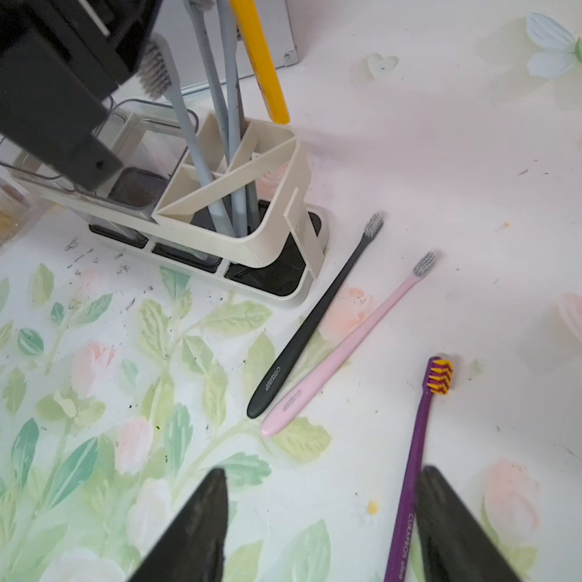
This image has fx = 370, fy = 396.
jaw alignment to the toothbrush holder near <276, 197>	Left by 1.1 inches, up by 1.0 inches.
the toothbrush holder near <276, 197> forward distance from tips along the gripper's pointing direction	5.8 inches.
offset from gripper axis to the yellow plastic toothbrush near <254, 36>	Left by 1.2 inches, up by 3.9 inches.
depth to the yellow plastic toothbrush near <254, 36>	6.6 inches.
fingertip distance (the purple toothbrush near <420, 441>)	7.4 inches.
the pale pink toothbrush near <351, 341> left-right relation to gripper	Right.
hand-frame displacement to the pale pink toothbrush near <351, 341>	Right by 0.9 inches, down by 3.6 inches, forward by 6.9 inches.
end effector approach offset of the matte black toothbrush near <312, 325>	7.4 inches.
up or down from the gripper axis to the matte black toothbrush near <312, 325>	Down.
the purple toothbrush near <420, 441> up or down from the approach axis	Down.
